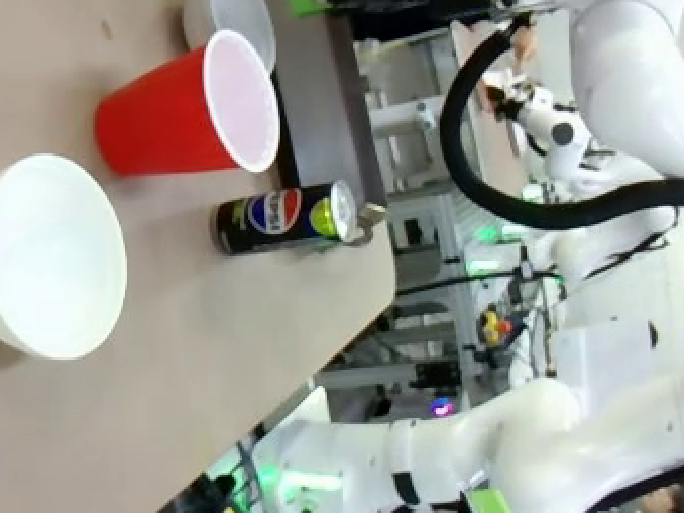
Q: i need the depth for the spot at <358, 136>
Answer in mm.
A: 995 millimeters or so.
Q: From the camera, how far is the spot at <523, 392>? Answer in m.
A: Depth: 0.910 meters.
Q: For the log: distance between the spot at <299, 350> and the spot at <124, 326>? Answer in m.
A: It comes to 0.283 meters.
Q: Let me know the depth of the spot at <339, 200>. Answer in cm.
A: Its depth is about 59.5 centimeters.
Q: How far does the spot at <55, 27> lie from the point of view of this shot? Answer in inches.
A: Somewhere near 18.0 inches.
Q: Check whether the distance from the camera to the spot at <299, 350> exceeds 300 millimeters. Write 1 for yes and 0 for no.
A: 1
